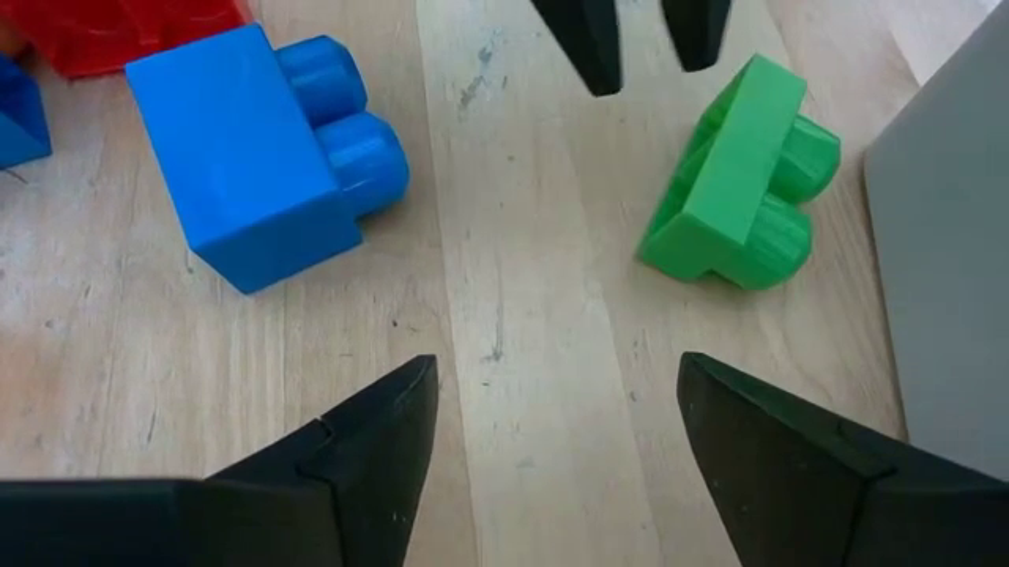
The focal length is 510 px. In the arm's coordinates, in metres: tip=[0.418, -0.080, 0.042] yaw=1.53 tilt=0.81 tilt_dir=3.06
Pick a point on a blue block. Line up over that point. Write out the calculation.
Blue block: pixel (259, 142)
Where the gripper would land: (538, 411)
Offset right in the image ~ -0.076 m
Offset up in the image ~ 0.061 m
Image right, in the arm's axes = (cos(yaw), sin(yaw)) = (cos(1.53), sin(1.53)) = (0.041, 0.999)
Image up, in the arm's axes = (-sin(yaw), cos(yaw)) = (-0.999, 0.041)
Move = offset right * image right + offset up * image up = -0.076 * (0.041, 0.999) + 0.061 * (-0.999, 0.041) = (-0.064, -0.073) m
Target = tip + move = (0.418, -0.080) + (-0.064, -0.073) = (0.354, -0.153) m
Distance to move = sqrt((-0.064)**2 + (-0.073)**2) = 0.097 m
Already lined up (within 0.02 m)? 0.097 >= 0.02, so no
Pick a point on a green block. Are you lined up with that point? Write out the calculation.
Green block: pixel (741, 174)
Where the gripper would land: (538, 411)
Offset right in the image ~ 0.054 m
Offset up in the image ~ 0.058 m
Image right, in the arm's axes = (cos(yaw), sin(yaw)) = (cos(1.53), sin(1.53)) = (0.041, 0.999)
Image up, in the arm's axes = (-sin(yaw), cos(yaw)) = (-0.999, 0.041)
Move = offset right * image right + offset up * image up = 0.054 * (0.041, 0.999) + 0.058 * (-0.999, 0.041) = (-0.056, 0.056) m
Target = tip + move = (0.418, -0.080) + (-0.056, 0.056) = (0.362, -0.024) m
Distance to move = sqrt((-0.056)**2 + 0.056**2) = 0.079 m
Lined up (within 0.02 m)? 0.079 >= 0.02, so no
